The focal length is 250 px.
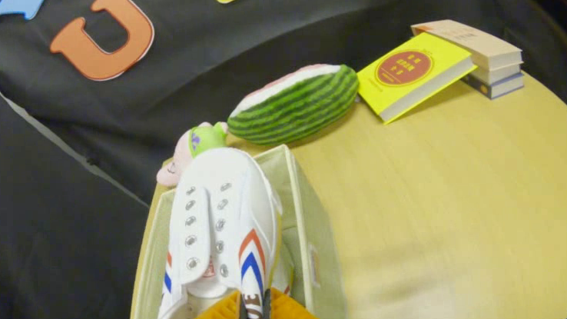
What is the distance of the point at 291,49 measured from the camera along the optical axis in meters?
0.639

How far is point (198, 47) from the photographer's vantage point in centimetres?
59.1

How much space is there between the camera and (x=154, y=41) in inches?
21.54

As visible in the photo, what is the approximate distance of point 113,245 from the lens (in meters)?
0.703

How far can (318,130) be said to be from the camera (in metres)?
0.513

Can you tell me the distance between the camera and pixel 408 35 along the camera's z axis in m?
0.629

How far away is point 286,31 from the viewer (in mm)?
603

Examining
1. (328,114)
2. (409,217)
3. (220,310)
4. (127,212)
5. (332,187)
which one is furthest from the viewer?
(127,212)

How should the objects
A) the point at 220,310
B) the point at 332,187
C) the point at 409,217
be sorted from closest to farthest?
the point at 220,310 < the point at 409,217 < the point at 332,187

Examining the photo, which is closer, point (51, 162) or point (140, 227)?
point (51, 162)

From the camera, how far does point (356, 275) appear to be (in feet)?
0.930

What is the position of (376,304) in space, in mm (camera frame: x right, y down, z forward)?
(124, 197, 238)

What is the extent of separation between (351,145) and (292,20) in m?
0.436

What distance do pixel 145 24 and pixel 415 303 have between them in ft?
2.883

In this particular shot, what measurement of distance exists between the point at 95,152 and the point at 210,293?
0.896 m

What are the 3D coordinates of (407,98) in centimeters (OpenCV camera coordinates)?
(24.7, -14.6, 43.3)

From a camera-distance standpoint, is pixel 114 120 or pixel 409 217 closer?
pixel 409 217

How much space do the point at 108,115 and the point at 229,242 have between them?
77.7 cm

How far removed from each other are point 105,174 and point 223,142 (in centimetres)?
61.5

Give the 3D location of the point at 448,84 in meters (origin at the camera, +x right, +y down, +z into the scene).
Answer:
(0.343, -0.189, 0.401)

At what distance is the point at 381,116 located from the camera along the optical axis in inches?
18.29

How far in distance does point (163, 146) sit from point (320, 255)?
72.7cm

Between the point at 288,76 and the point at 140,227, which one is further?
the point at 140,227
